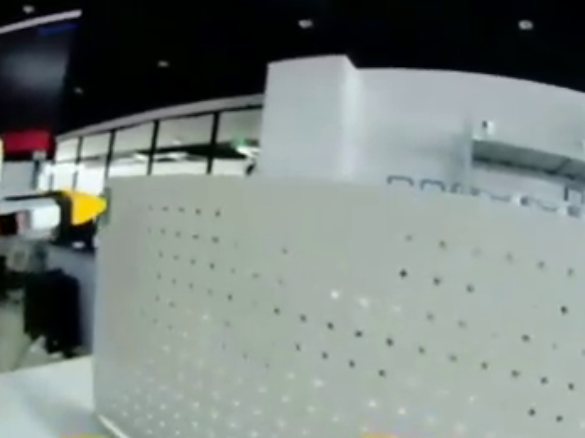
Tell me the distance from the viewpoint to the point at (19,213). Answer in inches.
about 10.0 inches
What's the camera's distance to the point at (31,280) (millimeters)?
about 2176 millimeters
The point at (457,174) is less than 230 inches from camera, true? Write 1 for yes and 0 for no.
1
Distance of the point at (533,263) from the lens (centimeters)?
about 20.9 centimeters
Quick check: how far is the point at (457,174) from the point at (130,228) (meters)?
about 2.558 meters
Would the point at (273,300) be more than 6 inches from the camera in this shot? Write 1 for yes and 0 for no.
1
